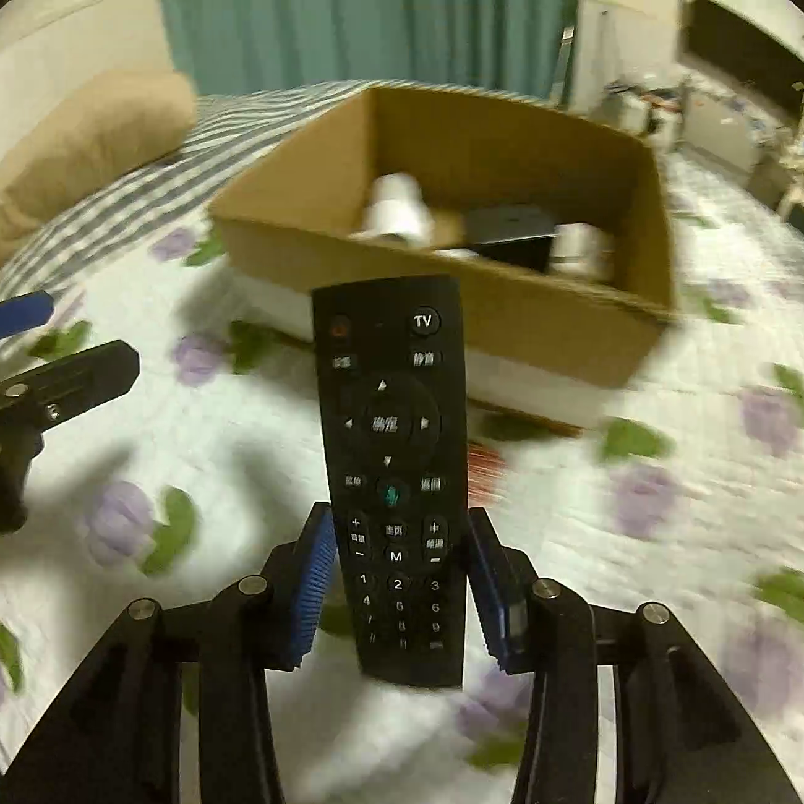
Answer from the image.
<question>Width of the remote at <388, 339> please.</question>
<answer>roughly 4.0 cm</answer>
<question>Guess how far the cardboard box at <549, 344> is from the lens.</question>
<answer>roughly 14.3 cm</answer>
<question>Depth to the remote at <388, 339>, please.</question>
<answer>roughly 9.8 cm</answer>
